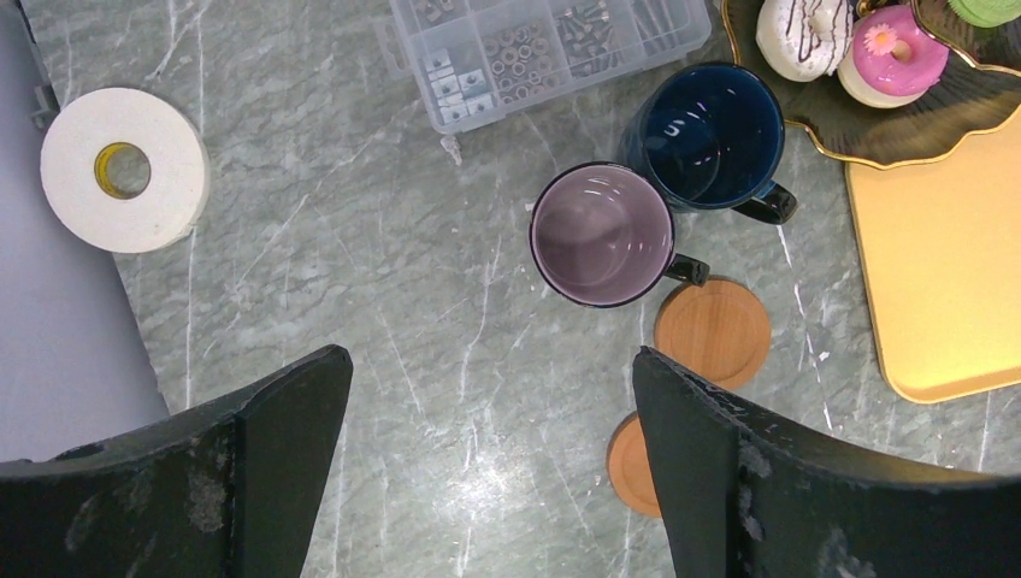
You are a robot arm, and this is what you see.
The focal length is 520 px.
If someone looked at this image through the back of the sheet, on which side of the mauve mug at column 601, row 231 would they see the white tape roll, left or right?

right

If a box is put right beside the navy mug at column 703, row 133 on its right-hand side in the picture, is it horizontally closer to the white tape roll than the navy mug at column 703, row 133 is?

no

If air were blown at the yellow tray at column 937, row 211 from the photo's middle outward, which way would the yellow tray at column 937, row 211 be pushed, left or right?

right

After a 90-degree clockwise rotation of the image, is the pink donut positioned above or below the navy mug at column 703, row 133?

below

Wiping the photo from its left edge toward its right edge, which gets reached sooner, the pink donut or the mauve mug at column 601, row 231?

the mauve mug

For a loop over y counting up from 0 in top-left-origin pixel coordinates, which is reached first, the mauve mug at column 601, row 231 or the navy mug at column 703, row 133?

the navy mug

